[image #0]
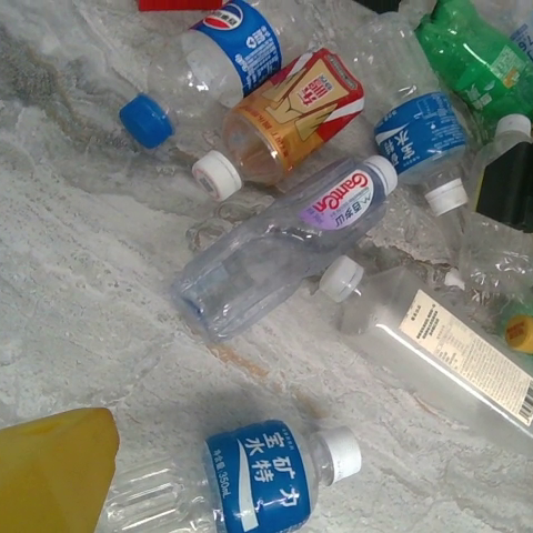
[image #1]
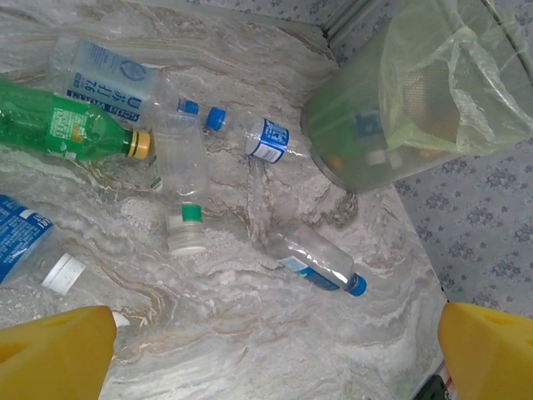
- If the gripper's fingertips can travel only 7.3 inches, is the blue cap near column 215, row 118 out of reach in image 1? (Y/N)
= Y
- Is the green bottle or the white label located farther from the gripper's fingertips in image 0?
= green bottle
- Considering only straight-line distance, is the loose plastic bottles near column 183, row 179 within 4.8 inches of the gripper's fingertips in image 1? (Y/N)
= N
